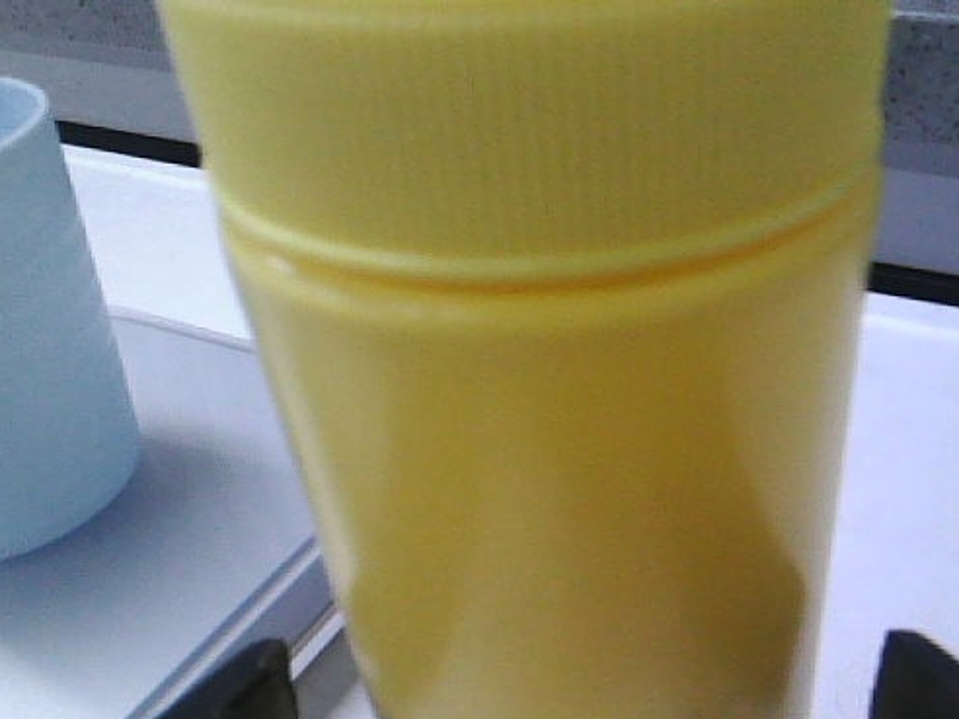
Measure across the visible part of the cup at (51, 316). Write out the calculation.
Real span ≈ 8.5 cm
Edge pixels: (51, 121), (51, 540)
Apparent span = 540 - 121 = 419 px
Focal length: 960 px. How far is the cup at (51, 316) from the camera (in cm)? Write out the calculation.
Distance from the camera = focal length · real span / apparent span = 960 · 8.5 / 419 = 19.5 cm
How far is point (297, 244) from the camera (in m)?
0.07
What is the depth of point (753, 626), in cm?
10.5
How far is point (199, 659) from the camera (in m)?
0.18
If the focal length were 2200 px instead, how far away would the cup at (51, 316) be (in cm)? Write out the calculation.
Distance from the camera = focal length · real span / apparent span = 2200 · 8.5 / 419 = 44.6 cm
